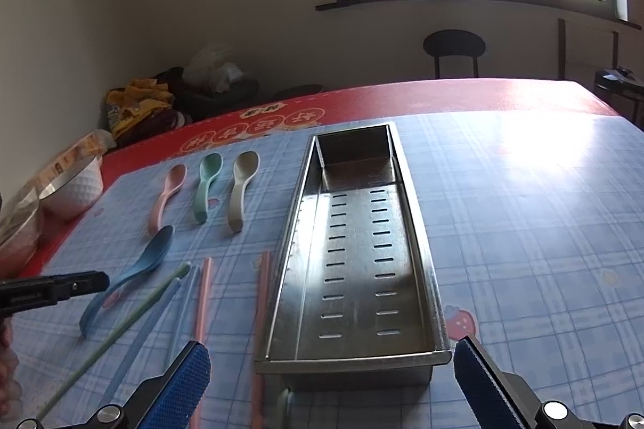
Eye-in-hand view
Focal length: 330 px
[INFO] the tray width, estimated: 9.5 cm
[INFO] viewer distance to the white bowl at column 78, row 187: 45.6 cm
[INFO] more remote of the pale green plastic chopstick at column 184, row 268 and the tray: the pale green plastic chopstick
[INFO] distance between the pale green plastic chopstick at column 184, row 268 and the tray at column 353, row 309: 16.6 cm
